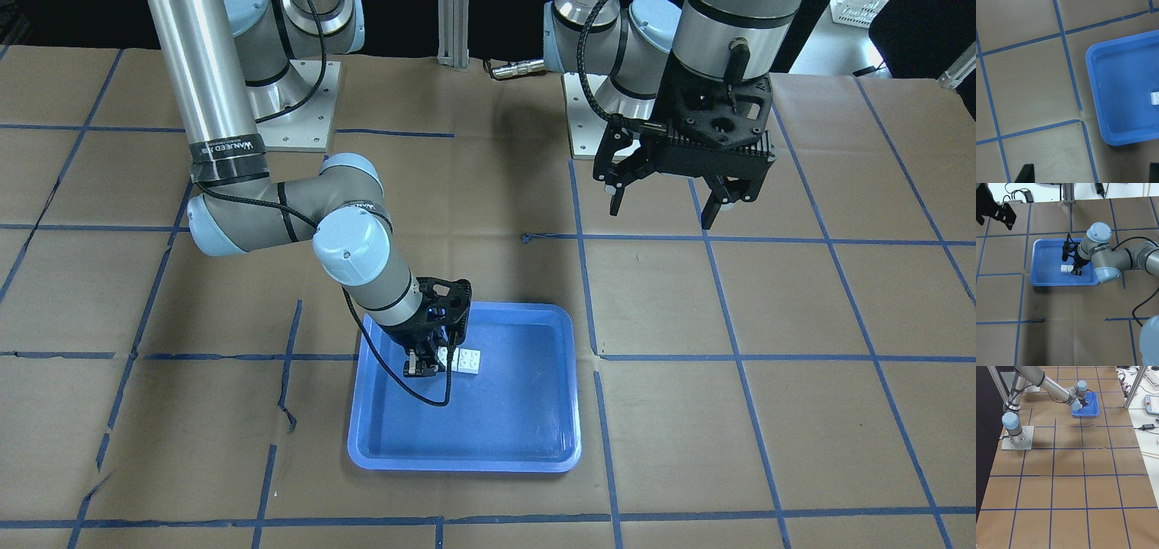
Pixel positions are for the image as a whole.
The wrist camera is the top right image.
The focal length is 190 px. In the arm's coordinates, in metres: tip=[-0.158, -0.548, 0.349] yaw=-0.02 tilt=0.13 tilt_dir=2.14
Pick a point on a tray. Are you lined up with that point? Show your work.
Tray: at (1093, 81)
Spot straight below the gripper: (1092, 118)
Offset right in the picture ~ 0.004 m
Offset up in the picture ~ 0.100 m
Picture right, in the arm's axes = (cos(yaw), sin(yaw)) = (cos(-0.02), sin(-0.02)) = (1.000, -0.020)
Picture up, in the arm's axes = (-sin(yaw), cos(yaw)) = (0.020, 1.000)
Move = offset right * picture right + offset up * picture up = 0.004 * (1.000, -0.020) + 0.100 * (0.020, 1.000) = (0.006, 0.100) m
New position = tip + move = (-0.158, -0.548) + (0.006, 0.100) = (-0.152, -0.448) m
Distance to move = sqrt(0.006**2 + 0.100**2) = 0.100 m
Lined up (within 0.02 m)? 0.100 >= 0.02, so no
